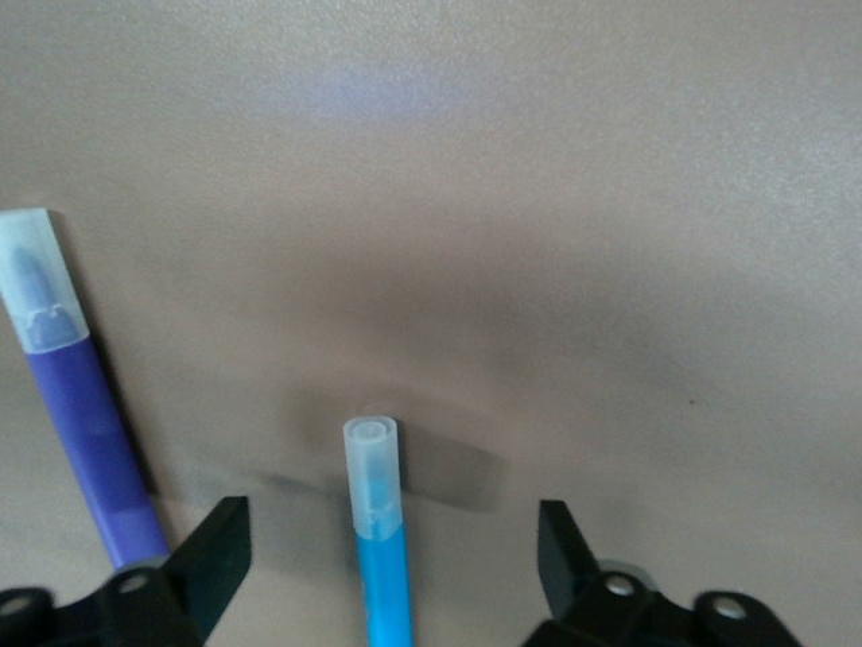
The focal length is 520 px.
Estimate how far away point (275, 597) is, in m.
0.182
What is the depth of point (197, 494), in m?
0.167
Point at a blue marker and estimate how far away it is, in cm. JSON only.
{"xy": [379, 541], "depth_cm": 15.9}
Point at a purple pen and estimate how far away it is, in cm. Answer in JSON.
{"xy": [81, 432], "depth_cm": 14.6}
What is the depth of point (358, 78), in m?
0.126
